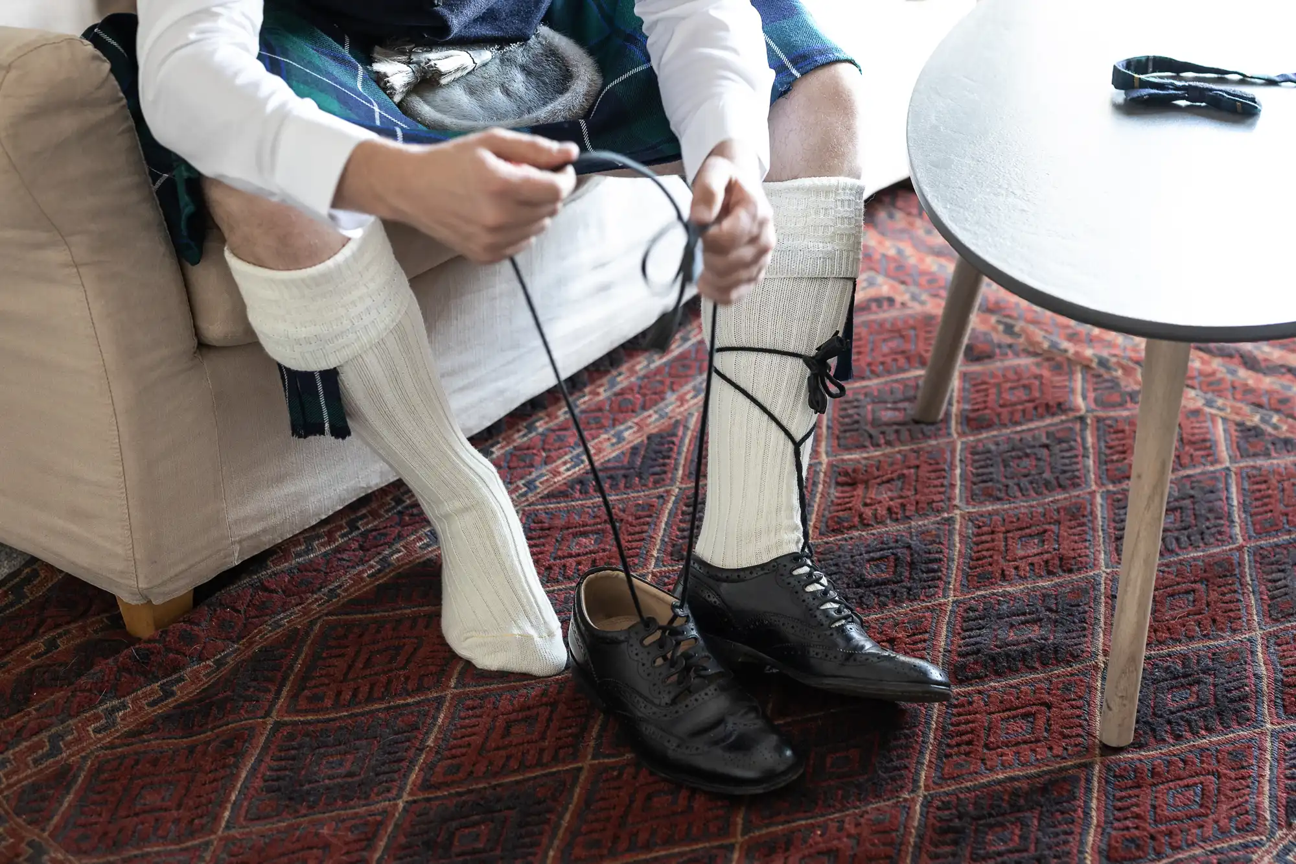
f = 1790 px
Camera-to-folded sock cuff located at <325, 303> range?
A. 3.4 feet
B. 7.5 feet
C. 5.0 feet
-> C
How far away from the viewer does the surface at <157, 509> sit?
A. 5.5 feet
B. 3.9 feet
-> A
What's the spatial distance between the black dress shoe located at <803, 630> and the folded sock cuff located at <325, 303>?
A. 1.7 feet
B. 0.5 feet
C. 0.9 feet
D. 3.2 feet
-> A
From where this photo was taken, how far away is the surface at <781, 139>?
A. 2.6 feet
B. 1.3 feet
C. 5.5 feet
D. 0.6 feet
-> C
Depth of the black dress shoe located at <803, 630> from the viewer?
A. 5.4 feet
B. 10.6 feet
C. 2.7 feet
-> A
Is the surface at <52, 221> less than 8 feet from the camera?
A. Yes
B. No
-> A
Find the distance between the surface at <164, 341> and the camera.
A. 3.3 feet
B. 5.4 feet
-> B
